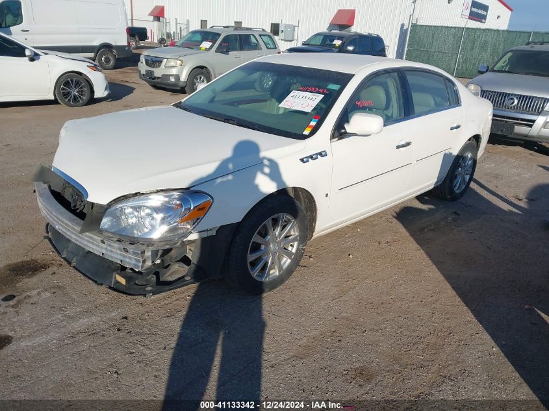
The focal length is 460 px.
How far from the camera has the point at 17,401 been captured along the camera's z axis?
2.52 metres

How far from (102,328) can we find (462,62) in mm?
22140

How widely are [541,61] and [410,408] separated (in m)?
9.43

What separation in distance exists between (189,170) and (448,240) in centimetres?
311

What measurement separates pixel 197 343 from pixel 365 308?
1344 millimetres

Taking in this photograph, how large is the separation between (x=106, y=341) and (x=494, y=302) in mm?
3035

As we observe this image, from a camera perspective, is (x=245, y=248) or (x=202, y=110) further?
(x=202, y=110)

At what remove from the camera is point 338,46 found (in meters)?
15.1

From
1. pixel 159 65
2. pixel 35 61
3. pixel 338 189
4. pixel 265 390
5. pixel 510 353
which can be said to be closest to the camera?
pixel 265 390

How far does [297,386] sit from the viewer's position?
278 centimetres

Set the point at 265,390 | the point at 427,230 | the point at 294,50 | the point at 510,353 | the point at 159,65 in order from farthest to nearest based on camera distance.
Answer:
the point at 294,50, the point at 159,65, the point at 427,230, the point at 510,353, the point at 265,390

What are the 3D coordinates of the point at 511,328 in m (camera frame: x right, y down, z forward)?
(1.80, 0.94, 3.50)

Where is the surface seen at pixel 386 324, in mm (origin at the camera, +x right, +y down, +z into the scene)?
(835, 883, 3428)

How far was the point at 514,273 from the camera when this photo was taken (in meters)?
4.34

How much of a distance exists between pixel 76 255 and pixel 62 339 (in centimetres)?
55

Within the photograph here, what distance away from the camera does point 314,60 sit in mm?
4520

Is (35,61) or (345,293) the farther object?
(35,61)

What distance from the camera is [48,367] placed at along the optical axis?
9.11ft

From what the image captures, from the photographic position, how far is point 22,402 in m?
2.52

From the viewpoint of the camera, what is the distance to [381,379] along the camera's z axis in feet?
9.48

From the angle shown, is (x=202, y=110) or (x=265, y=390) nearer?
(x=265, y=390)

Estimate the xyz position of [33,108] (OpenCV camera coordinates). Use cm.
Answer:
(-518, -208, 991)

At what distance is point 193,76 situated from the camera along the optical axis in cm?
1229
